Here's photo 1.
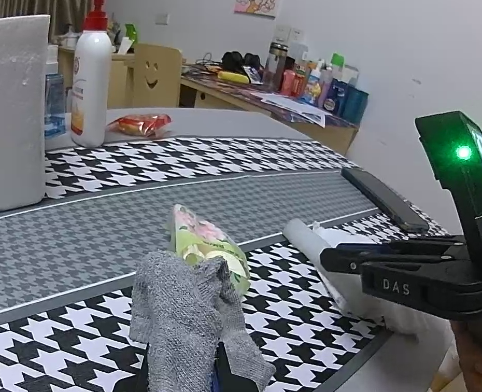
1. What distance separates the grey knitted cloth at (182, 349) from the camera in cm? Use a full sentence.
From the lens, the grey knitted cloth at (182, 349) is about 8.9 cm away.
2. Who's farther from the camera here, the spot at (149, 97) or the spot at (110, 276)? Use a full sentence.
From the camera's viewpoint, the farther of the spot at (149, 97) and the spot at (110, 276) is the spot at (149, 97).
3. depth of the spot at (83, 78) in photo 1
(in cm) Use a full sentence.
The spot at (83, 78) in photo 1 has a depth from the camera of 32.0 cm.
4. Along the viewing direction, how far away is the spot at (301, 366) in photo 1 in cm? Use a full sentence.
The spot at (301, 366) in photo 1 sits 16.8 cm from the camera.
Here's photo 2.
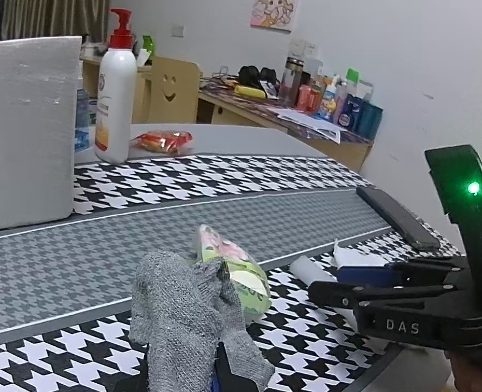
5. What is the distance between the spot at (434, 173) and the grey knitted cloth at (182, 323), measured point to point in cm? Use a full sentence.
Between the spot at (434, 173) and the grey knitted cloth at (182, 323), the distance is 14.0 cm.
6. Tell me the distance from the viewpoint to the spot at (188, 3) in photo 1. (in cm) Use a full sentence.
Along the camera's viewing axis, the spot at (188, 3) in photo 1 is 185.6 cm out.
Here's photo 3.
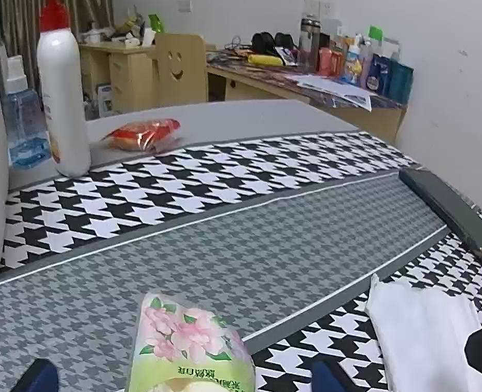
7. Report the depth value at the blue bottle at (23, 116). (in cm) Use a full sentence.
The scene depth at the blue bottle at (23, 116) is 27.9 cm.
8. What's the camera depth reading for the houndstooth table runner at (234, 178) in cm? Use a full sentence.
The z-distance from the camera to the houndstooth table runner at (234, 178) is 30.9 cm.
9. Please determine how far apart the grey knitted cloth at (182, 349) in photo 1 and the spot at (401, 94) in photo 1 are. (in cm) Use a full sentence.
The actual distance between the grey knitted cloth at (182, 349) in photo 1 and the spot at (401, 94) in photo 1 is close to 129.8 cm.
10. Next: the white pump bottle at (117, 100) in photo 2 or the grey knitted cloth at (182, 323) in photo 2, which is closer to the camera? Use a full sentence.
Comparing the white pump bottle at (117, 100) in photo 2 with the grey knitted cloth at (182, 323) in photo 2, the nearer to the camera is the grey knitted cloth.
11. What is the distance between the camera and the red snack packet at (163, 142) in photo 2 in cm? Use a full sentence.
The red snack packet at (163, 142) in photo 2 has a depth from the camera of 44.2 cm.
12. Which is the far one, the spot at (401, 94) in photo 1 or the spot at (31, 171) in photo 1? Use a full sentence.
Ranking the spot at (401, 94) in photo 1 and the spot at (31, 171) in photo 1 by depth, the farther comes out as the spot at (401, 94) in photo 1.
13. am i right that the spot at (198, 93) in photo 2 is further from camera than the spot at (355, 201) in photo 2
Yes.
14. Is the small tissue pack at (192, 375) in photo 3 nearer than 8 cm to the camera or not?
No.
